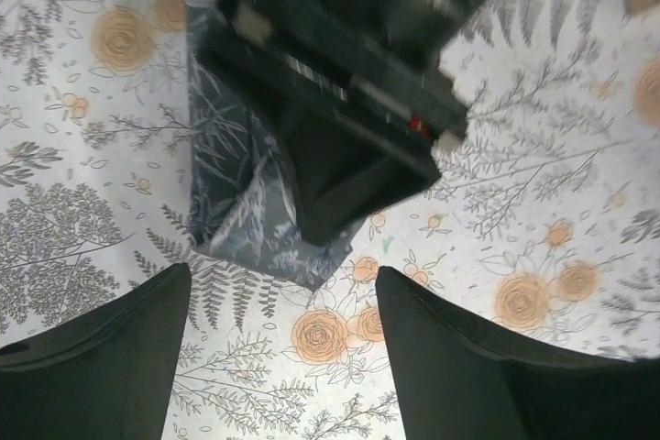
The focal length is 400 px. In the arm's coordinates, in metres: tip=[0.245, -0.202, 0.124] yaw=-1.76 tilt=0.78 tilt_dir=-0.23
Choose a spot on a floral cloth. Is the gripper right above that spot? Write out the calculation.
Floral cloth: pixel (47, 128)
Where the gripper would land: (281, 250)
Offset right in the image ≈ -0.153 m
Offset up in the image ≈ 0.070 m
Image right, in the arm's axes = (cos(yaw), sin(yaw)) = (cos(-1.76), sin(-1.76)) = (-0.188, -0.982)
Image up, in the arm's axes = (-sin(yaw), cos(yaw)) = (0.982, -0.188)
Move = offset right × image right + offset up × image up = -0.153 × (-0.188, -0.982) + 0.070 × (0.982, -0.188) = (0.098, 0.137) m
Goal = tip + move = (0.245, -0.202) + (0.098, 0.137) = (0.343, -0.065) m
Distance to move = √(0.098² + 0.137²) = 0.168 m
Lined up (within 0.02 m)? 0.168 ≥ 0.02, so no
